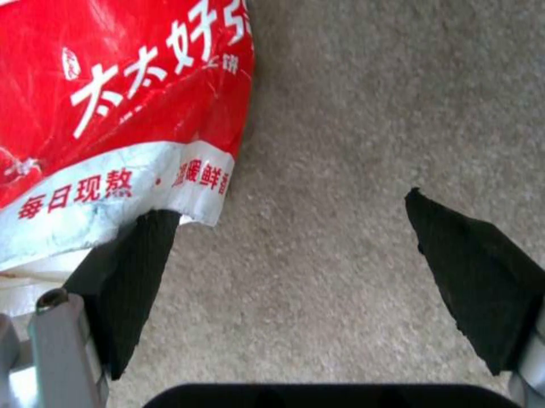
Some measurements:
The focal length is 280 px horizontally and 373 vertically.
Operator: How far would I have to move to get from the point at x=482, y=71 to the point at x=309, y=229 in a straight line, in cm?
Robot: around 10.3cm
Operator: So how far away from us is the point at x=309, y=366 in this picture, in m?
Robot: around 0.161m
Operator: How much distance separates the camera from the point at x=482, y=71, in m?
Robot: around 0.135m
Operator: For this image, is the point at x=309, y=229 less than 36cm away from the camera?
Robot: yes
